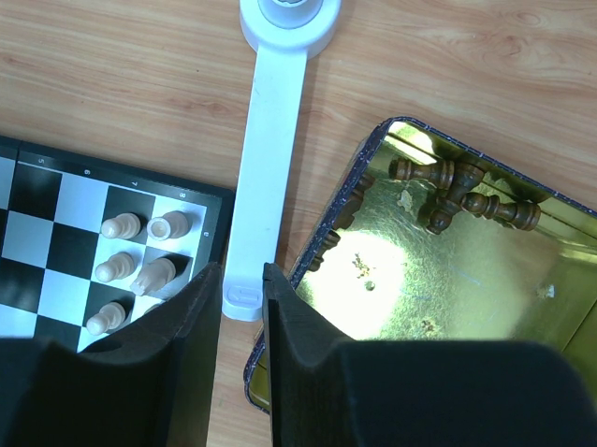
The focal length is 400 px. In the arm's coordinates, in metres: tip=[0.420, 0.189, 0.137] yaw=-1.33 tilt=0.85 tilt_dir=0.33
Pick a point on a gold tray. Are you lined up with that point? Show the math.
Gold tray: at (551, 284)
Where the gripper would land if it went straight down: (262, 250)
Offset right in the image ≈ 0.176 m
Offset up in the image ≈ -0.021 m
Image right, in the arm's axes = (cos(yaw), sin(yaw)) = (cos(-1.33), sin(-1.33)) = (0.238, -0.971)
Image up, in the arm's axes = (-sin(yaw), cos(yaw)) = (0.971, 0.238)
Move = offset right · image right + offset up · image up = 0.176 · (0.238, -0.971) + (-0.021) · (0.971, 0.238) = (0.021, -0.176) m
New position = tip + move = (0.420, 0.189) + (0.021, -0.176) = (0.441, 0.013) m
Distance to move = √(0.021² + (-0.176)²) = 0.177 m
Lined up (within 0.02 m)? 0.177 ≥ 0.02, so no
